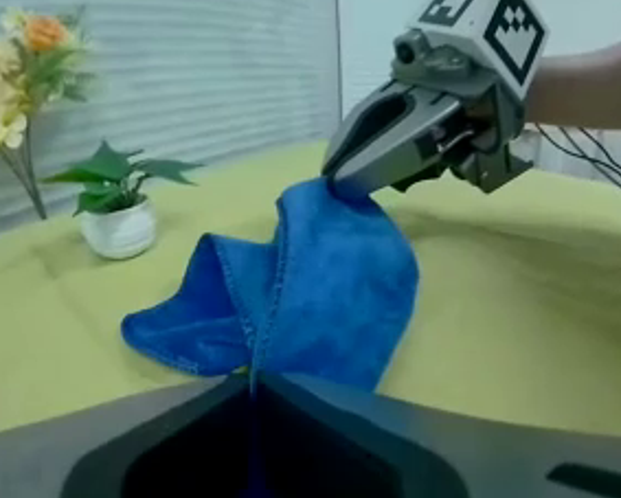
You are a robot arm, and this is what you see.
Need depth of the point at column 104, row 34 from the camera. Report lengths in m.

Estimated at 0.319 m.

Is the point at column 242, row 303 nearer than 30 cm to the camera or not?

Yep

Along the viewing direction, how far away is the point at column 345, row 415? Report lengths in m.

It's roughly 0.089 m from the lens.

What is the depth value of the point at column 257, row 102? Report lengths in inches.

It's about 23.0 in away.

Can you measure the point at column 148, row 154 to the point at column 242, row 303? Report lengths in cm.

Somewhere around 37.6 cm.

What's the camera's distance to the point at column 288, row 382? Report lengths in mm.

About 109 mm from the camera.

